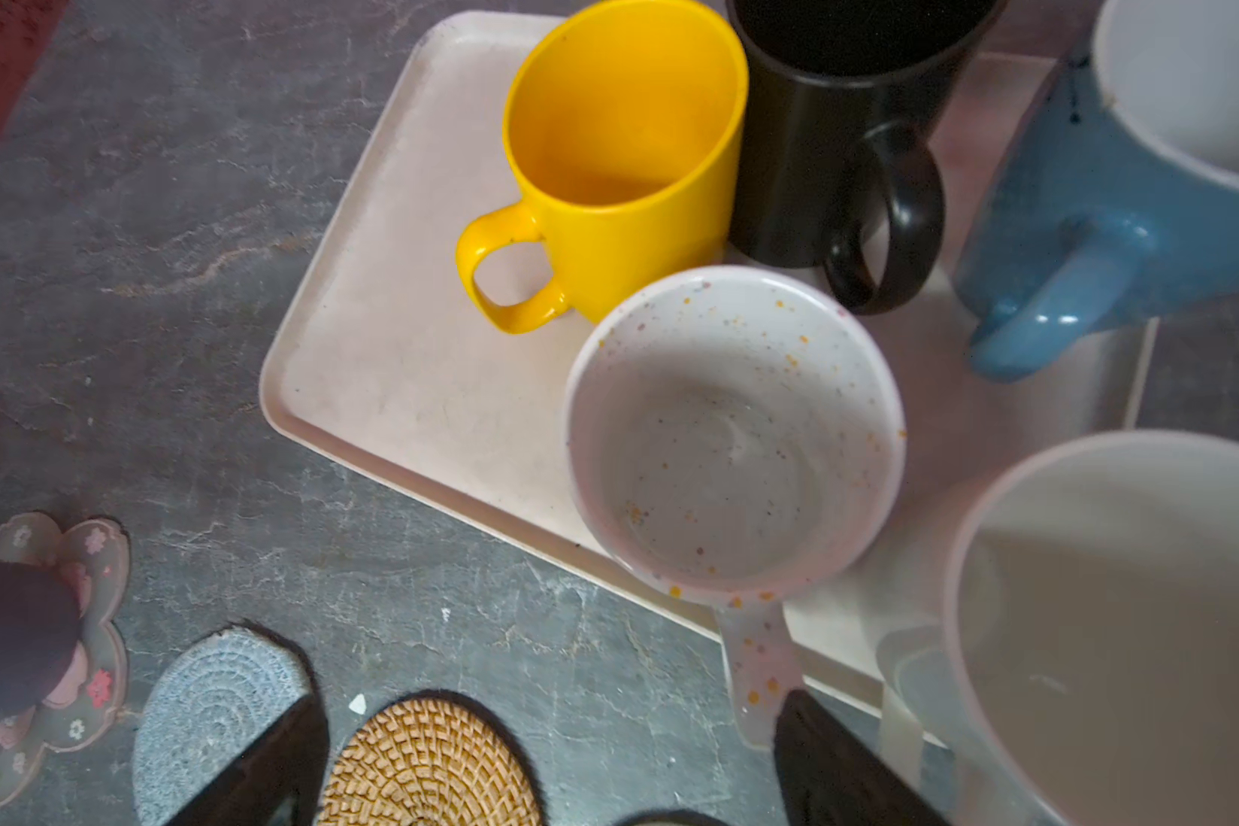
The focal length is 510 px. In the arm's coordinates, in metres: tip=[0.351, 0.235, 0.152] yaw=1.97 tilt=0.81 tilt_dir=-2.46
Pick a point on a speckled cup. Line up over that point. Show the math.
Speckled cup: at (731, 422)
Where the gripper would land: (627, 657)
Offset right in the image ≈ 0.052 m
Offset up in the image ≈ 0.092 m
Image right, in the arm's axes = (cos(yaw), sin(yaw)) = (cos(1.97), sin(1.97)) = (-0.389, 0.921)
Image up, in the arm's axes = (-sin(yaw), cos(yaw)) = (-0.921, -0.389)
Move = offset right × image right + offset up × image up = 0.052 × (-0.389, 0.921) + 0.092 × (-0.921, -0.389) = (-0.105, 0.012) m
Goal = tip + move = (0.351, 0.235) + (-0.105, 0.012) = (0.246, 0.247) m
Length of the move = √((-0.105)² + 0.012²) = 0.106 m
Lined up to begin with (within 0.02 m)? 0.106 ≥ 0.02, so no
